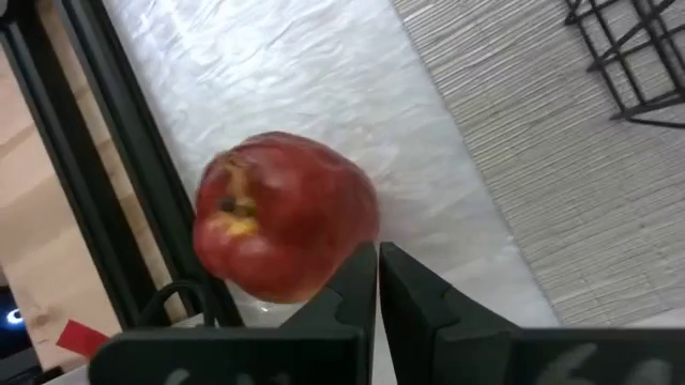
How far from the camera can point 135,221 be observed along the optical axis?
230 mm

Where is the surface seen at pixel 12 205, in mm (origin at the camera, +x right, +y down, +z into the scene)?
(-244, 7, 251)

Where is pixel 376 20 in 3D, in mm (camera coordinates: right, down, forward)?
(17, -96, 189)

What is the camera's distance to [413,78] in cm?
18.6

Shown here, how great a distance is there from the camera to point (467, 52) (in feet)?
0.587

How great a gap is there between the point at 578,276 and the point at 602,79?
9.7 cm

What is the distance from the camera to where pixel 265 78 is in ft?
0.678

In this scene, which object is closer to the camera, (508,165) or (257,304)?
(508,165)

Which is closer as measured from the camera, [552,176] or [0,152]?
[552,176]

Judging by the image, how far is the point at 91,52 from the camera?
0.217 meters

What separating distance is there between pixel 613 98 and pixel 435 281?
0.155 metres

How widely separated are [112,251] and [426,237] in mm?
197

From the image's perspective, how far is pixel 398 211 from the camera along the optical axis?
19.3cm

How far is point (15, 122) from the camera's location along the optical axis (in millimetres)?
243

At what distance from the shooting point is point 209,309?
197mm

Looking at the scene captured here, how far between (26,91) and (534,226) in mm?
324

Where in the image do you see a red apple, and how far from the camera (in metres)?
(285, 214), 0.122 metres

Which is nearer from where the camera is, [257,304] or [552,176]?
[552,176]

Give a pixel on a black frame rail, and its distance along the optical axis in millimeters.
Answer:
(86, 168), 226 millimeters
